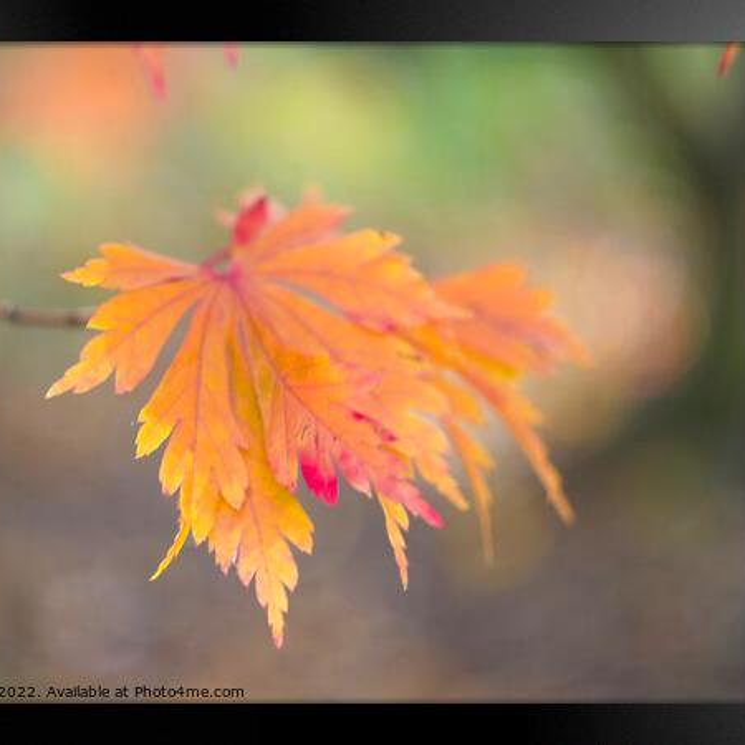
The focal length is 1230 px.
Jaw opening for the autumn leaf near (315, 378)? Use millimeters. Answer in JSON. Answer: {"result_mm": 105}
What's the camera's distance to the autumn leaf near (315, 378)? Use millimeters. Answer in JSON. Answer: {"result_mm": 245}
